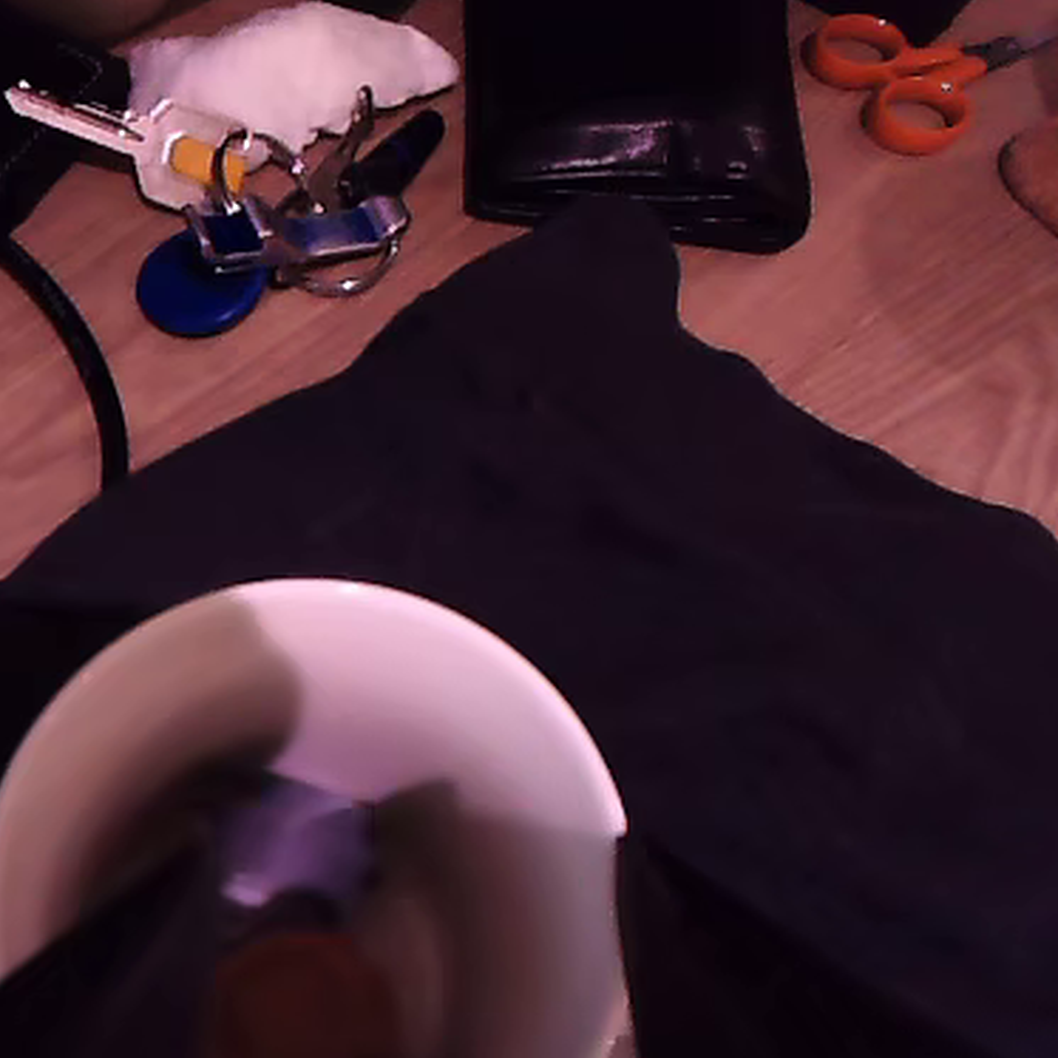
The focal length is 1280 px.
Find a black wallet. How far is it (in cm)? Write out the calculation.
Pixel: (625, 69)
Endpoints: (466, 92), (795, 92)
Size in the image = 795 - 466 = 329 px
Real size ≈ 8.5 cm
Distance from the camera = focal length × real size / size in the image = 1280 × 8.5 / 329 = 33.1 cm
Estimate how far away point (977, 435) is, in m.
0.315
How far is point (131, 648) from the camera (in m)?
0.167
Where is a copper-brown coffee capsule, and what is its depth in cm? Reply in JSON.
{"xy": [293, 1033], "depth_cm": 21.6}
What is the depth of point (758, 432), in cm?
28.1
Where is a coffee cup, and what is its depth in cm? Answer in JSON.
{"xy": [409, 682], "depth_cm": 18.3}
